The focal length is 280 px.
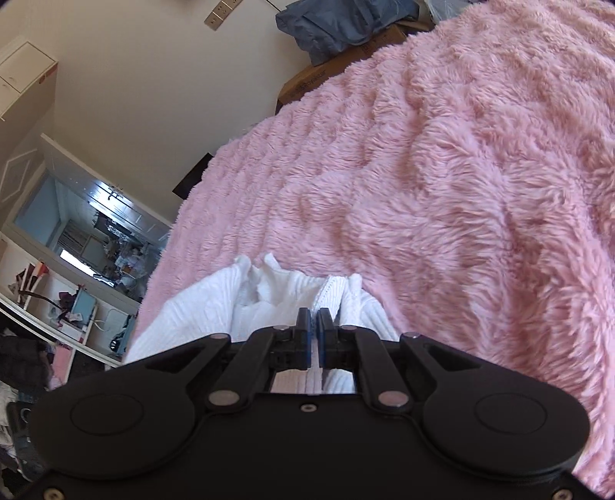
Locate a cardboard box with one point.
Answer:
[331, 73]

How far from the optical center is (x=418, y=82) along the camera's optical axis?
29.3 centimetres

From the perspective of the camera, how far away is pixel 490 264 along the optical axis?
13.2cm

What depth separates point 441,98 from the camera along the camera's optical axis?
0.237 metres

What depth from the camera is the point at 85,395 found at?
4.6cm

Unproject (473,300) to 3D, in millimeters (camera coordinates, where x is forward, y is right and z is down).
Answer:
(131, 87, 28)

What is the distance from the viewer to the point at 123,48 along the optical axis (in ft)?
3.916

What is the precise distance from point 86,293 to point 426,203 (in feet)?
7.725

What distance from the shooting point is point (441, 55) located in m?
0.298

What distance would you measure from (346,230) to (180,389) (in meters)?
0.185

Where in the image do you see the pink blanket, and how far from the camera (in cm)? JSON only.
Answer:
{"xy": [442, 192], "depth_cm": 17.9}

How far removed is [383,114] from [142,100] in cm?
197.9

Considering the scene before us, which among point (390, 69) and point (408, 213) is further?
point (390, 69)

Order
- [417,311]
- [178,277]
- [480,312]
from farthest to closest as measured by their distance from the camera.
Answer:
[178,277], [417,311], [480,312]

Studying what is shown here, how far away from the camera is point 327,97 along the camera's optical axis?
18.66 inches

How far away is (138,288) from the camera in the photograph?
147.81 inches

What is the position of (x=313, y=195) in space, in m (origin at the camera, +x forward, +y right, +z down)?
(0.294, 0.005, -0.055)

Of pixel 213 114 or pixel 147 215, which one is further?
pixel 147 215

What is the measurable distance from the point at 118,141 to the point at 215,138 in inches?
38.82
